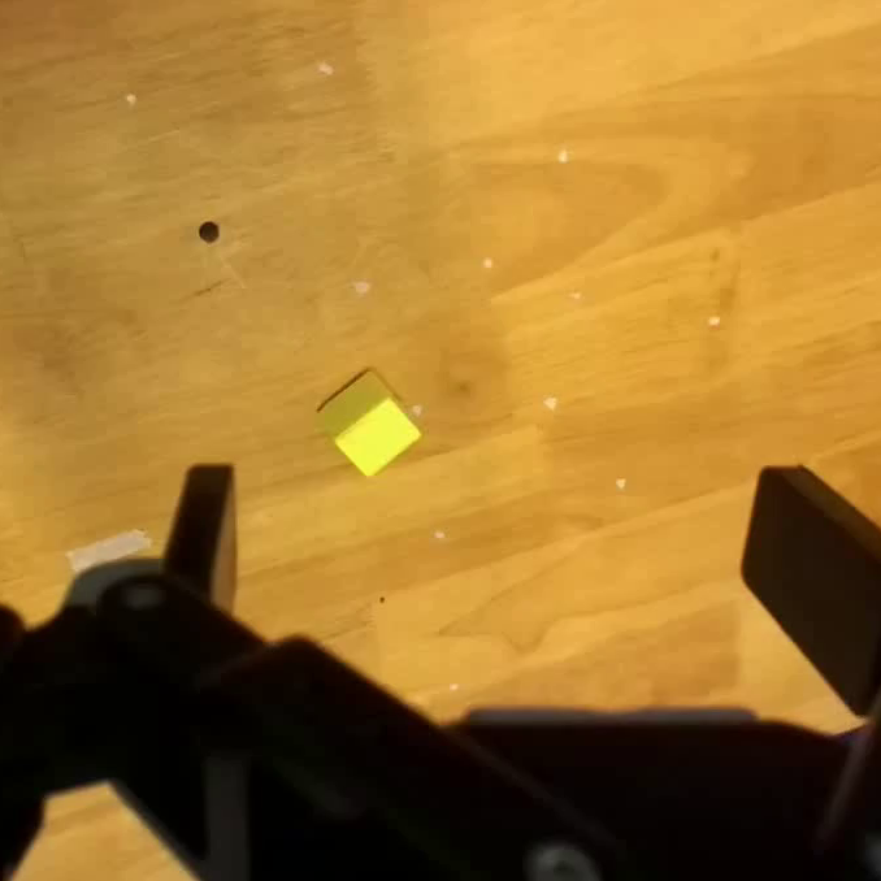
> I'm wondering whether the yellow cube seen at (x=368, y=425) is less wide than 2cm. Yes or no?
No
